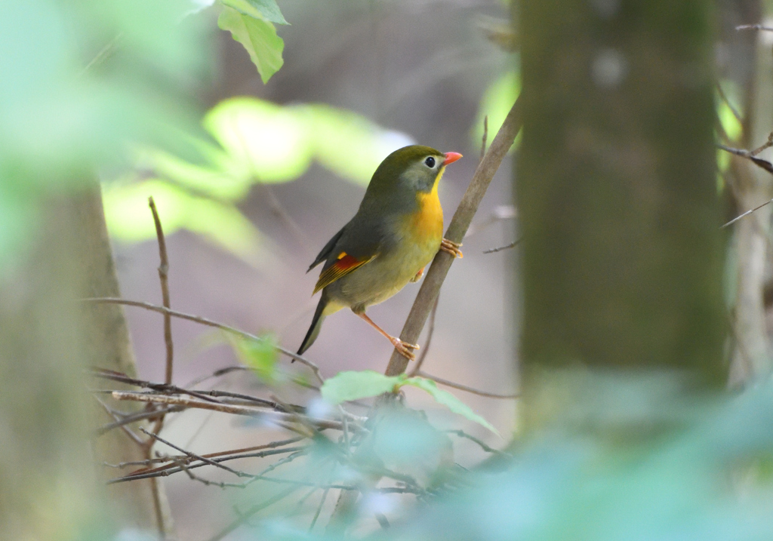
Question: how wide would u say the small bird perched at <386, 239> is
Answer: About 66 millimetres.

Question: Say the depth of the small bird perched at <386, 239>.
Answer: About 584 millimetres.

